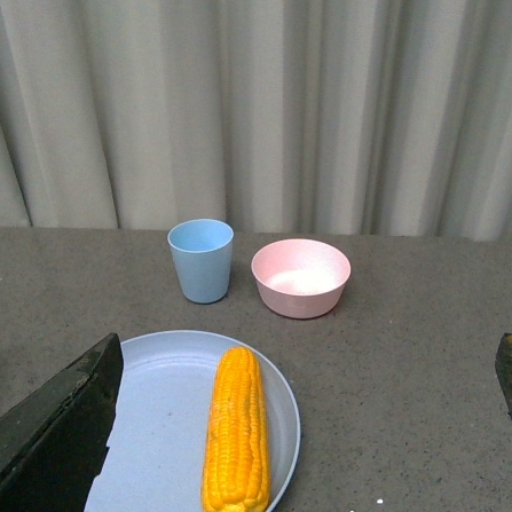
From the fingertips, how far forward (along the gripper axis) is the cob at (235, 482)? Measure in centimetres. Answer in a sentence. Along the tool axis, the cob sits beyond the tool tip by 10.7 cm.
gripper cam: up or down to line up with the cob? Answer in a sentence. For the jaws to point directly at the cob, the camera frame direction is down.
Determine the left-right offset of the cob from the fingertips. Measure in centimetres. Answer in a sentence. The left/right displacement of the cob relative to the tool tip is 2.7 cm to the left.
